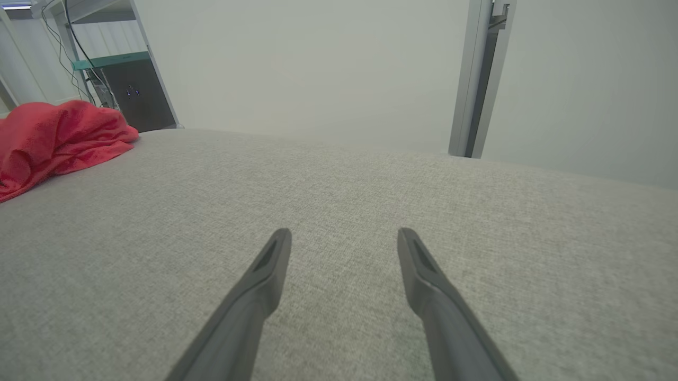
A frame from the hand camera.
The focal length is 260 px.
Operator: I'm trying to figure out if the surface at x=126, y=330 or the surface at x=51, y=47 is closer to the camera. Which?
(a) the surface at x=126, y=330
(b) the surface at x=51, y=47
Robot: (a)
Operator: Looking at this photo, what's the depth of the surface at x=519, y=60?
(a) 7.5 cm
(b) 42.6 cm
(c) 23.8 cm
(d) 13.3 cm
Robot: (b)
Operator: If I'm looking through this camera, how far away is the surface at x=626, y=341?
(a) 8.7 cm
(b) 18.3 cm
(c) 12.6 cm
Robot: (a)
